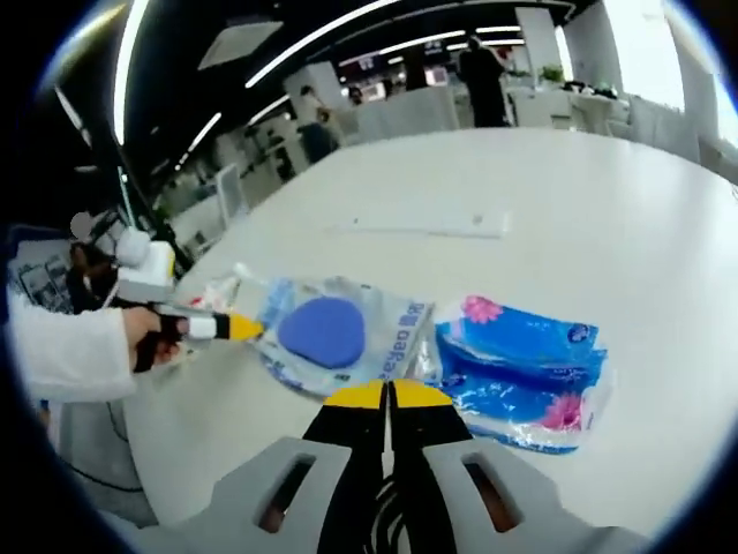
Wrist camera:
The spot at 298,441 further away than the spot at 251,179? (yes/no)
no
Estimate depth: the spot at 383,388. I need it in feet.
about 0.3 ft
Can you tell how far the spot at 384,76 is from the camera? I need it in feet.
about 8.8 ft
Camera-wise, the spot at 430,65 or the spot at 285,144, which is closer?
the spot at 430,65
